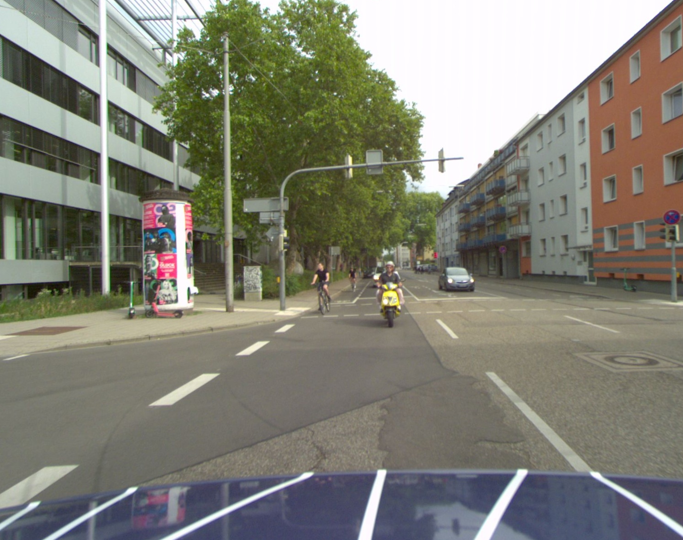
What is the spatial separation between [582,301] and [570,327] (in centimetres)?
965

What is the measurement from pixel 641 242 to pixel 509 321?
39.7 feet

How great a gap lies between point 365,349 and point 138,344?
5.47m

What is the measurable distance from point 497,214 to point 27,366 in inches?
1542

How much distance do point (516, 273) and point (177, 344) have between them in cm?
3818

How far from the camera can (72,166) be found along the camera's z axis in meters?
25.8

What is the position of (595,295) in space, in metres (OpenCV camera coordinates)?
(13.31, 1.35, 20.46)

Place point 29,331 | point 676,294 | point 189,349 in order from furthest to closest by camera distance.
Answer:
point 676,294, point 29,331, point 189,349

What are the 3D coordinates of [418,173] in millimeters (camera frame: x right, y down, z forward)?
(5681, -6884, 29285)

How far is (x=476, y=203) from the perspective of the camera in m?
48.6

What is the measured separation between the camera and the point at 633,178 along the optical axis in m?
19.2

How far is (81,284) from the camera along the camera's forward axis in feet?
86.6

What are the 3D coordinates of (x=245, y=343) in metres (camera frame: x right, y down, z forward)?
(-2.17, 1.71, 10.02)

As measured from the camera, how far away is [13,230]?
2294 centimetres

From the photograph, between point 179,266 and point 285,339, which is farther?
point 179,266

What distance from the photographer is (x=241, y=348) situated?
370 inches

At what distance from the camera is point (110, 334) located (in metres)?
11.6

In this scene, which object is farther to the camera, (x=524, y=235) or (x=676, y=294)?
(x=524, y=235)

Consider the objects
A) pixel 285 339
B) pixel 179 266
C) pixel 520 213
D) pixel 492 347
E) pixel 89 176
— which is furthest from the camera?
pixel 520 213

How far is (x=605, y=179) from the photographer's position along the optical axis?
2178 cm

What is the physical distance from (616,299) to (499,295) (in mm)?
5965

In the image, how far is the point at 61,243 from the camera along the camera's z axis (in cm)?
3045

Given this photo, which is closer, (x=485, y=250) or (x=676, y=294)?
(x=676, y=294)
